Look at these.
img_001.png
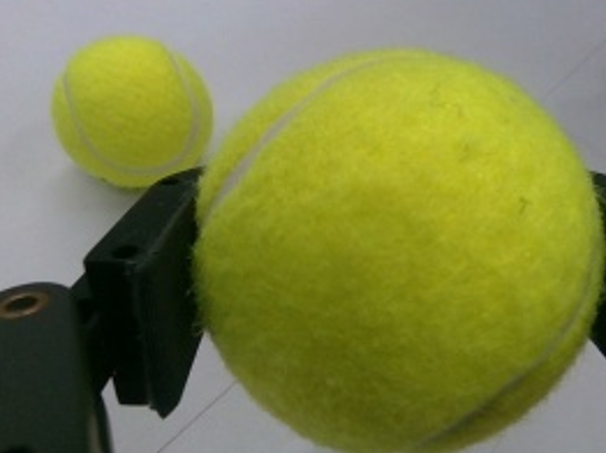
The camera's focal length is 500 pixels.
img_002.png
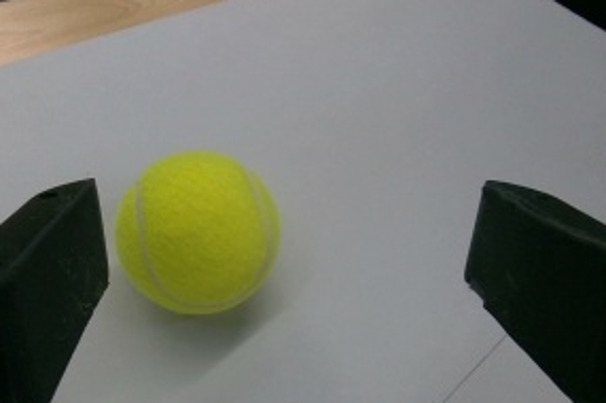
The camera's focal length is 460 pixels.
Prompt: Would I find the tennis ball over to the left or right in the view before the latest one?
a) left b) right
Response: b

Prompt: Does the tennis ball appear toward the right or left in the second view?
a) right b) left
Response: b

